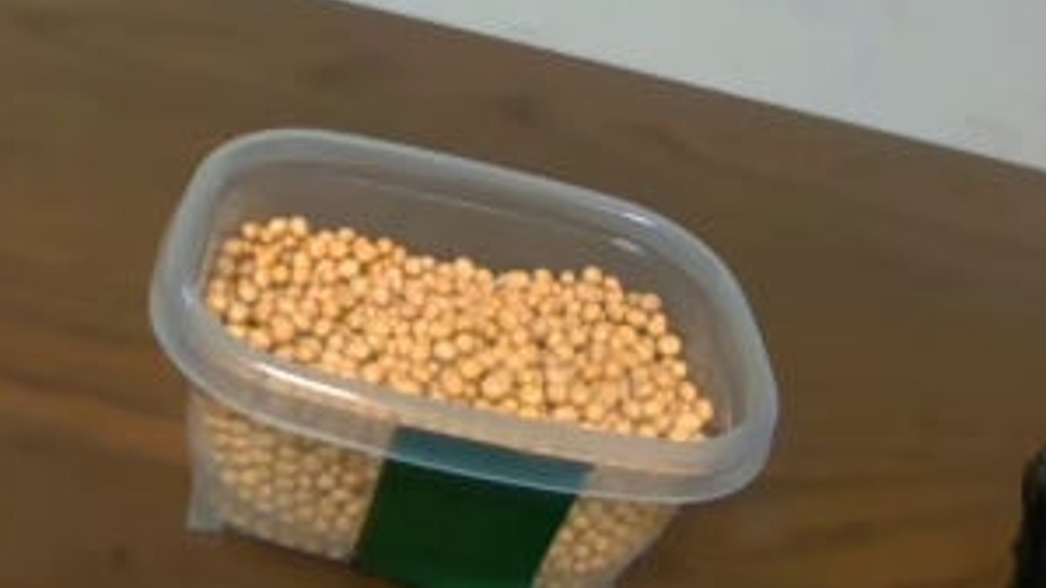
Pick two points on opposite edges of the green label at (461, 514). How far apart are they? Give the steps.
Actual span: about 4.6 cm
Edges: (376, 486), (552, 545)
Span in the image = sqrt((552 - 376)^2 + (545 - 486)^2) = 186 px
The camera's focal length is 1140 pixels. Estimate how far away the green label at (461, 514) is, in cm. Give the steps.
Depth = focal length * actual span / span in the image = 1140 * 4.6 / 186 = 28.2 cm
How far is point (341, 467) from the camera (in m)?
0.27
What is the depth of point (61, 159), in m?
0.43
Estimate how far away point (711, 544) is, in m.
0.33
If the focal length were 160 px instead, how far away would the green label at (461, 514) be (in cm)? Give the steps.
Depth = focal length * actual span / span in the image = 160 * 4.6 / 186 = 4.0 cm
